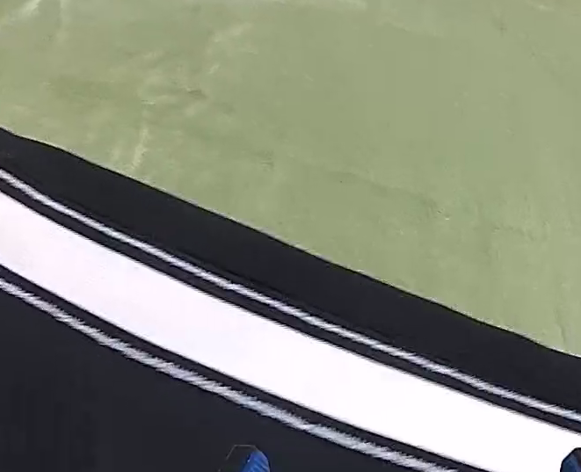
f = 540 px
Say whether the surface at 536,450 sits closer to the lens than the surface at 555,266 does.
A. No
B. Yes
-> B
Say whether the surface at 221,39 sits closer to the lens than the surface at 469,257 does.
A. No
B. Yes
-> A
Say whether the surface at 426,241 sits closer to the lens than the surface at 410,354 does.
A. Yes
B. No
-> B
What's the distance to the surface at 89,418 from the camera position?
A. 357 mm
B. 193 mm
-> B
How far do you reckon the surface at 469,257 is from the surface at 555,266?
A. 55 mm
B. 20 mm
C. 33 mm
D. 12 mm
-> A
